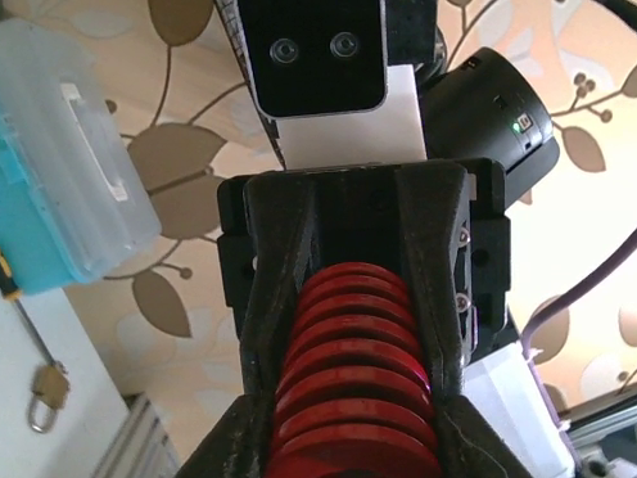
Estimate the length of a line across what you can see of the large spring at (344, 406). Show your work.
True size: about 2.5 cm
Opposite edges: (276, 406), (432, 406)
Size in pixels = 432 - 276 = 156 px
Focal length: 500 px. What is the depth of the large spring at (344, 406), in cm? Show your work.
Distance from the camera = focal length * true size / size in pixels = 500 * 2.5 / 156 = 8.0 cm
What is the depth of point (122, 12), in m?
0.592
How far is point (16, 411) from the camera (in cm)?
45.8
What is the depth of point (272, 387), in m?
0.092
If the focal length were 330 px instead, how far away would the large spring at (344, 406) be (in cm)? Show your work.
Distance from the camera = focal length * true size / size in pixels = 330 * 2.5 / 156 = 5.3 cm
